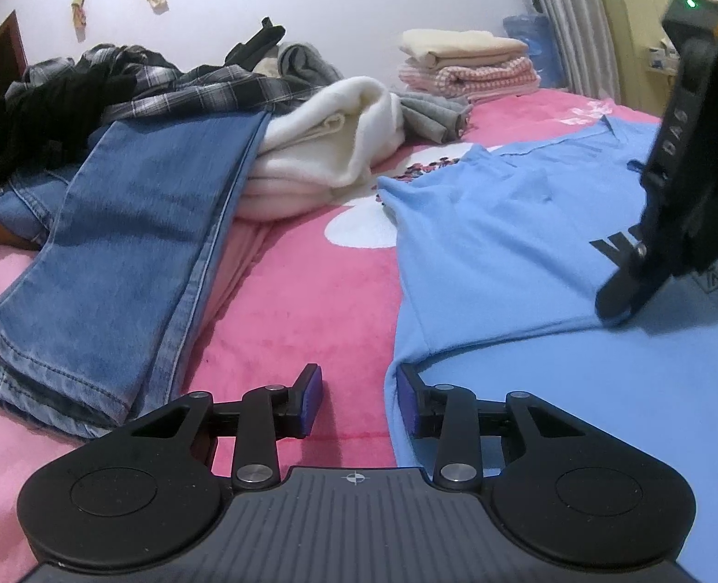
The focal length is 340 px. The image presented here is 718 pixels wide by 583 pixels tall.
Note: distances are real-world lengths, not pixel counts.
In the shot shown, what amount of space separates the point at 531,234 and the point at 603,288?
0.067 meters

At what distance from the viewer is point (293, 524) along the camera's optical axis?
4.8cm

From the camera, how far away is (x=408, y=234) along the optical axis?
224mm

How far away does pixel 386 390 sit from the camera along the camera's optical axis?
0.475 ft

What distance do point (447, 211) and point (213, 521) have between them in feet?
0.748

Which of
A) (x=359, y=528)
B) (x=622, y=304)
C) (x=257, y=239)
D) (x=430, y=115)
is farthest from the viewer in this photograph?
(x=430, y=115)

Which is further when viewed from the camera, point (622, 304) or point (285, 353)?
point (285, 353)

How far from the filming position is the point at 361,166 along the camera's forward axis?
33.3cm

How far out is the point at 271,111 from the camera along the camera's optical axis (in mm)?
304

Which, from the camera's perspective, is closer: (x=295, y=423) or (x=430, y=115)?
(x=295, y=423)

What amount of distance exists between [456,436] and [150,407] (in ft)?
0.545

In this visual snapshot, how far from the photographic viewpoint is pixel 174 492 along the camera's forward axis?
0.049 metres

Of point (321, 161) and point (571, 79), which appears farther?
point (571, 79)

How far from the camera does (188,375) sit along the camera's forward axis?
0.648ft

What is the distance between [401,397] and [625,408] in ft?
0.310

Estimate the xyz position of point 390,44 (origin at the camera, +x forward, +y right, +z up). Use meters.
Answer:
(1.198, 0.140, 1.065)

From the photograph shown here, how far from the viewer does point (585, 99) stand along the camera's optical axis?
0.427 m

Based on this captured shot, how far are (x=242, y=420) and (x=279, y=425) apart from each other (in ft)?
0.060

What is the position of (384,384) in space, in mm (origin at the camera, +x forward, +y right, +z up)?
(148, 11, -41)

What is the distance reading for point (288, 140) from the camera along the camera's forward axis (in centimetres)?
29.8

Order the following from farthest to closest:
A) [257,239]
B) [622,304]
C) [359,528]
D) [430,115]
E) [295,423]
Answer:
[430,115], [257,239], [622,304], [295,423], [359,528]

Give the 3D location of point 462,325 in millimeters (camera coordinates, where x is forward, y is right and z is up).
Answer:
(159, 50, -16)

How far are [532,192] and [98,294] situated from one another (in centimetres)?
31.7
